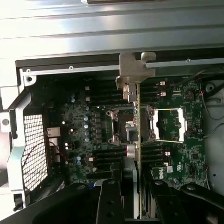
The camera depth at the point at (x=2, y=7) is 38.8 centimetres.
As the crow flies, the point at (x=15, y=186) to the point at (x=2, y=7) is 36.3 centimetres.
The distance from the camera to the point at (x=94, y=89) is 36.3 centimetres.
The point at (x=184, y=59) is at a depth of 21.3 centimetres.
The point at (x=15, y=186) sits 22.2 centimetres from the camera.
The point at (x=147, y=161) sits 36.1 centimetres from the camera.
The point at (x=197, y=157) appears at a camera distance of 36.2 centimetres.
